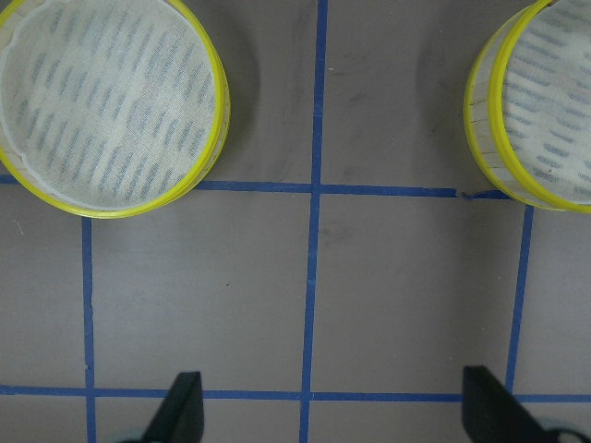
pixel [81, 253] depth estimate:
45.8 cm
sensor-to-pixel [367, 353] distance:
48.3 cm
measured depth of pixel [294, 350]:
48.0 cm
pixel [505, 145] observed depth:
39.5 cm
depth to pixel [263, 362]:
48.1 cm
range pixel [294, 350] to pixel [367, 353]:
8.4 cm
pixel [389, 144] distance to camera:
45.4 cm
